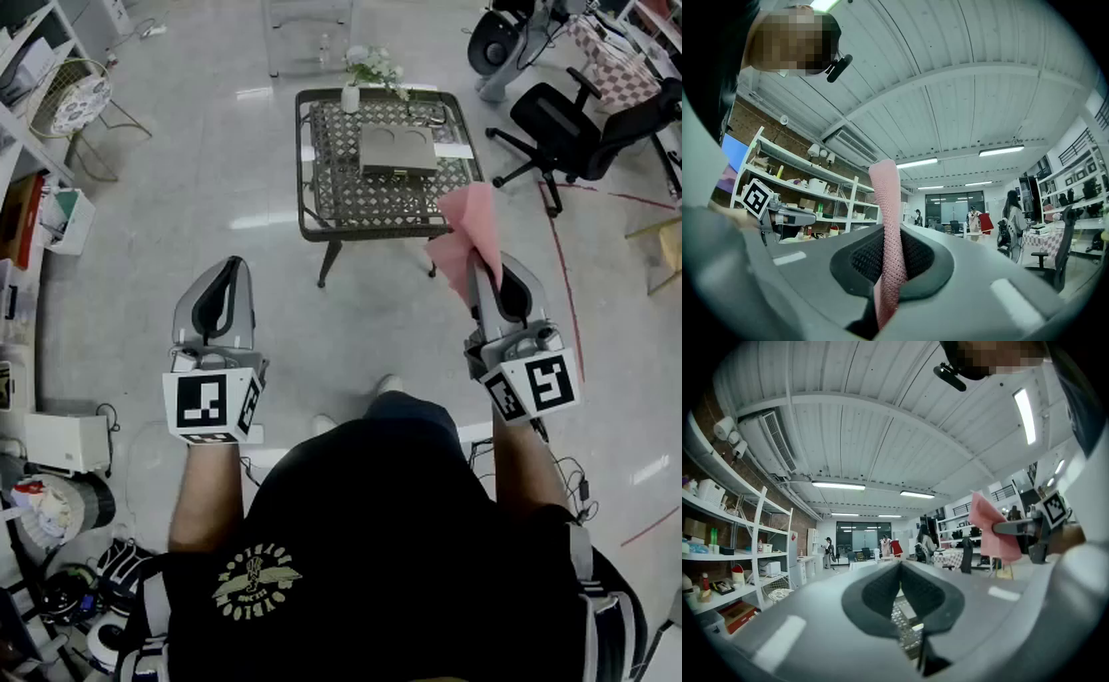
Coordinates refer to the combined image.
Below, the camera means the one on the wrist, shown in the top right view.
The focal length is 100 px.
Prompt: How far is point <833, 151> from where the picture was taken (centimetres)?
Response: Roughly 233.3 centimetres.

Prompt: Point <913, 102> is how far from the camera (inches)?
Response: Estimated at 56.4 inches.

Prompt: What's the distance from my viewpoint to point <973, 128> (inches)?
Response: I'd estimate 66.3 inches.

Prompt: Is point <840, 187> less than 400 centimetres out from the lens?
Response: yes

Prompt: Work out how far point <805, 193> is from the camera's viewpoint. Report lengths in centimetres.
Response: I'd estimate 173.6 centimetres.

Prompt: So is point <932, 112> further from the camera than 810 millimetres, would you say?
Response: yes

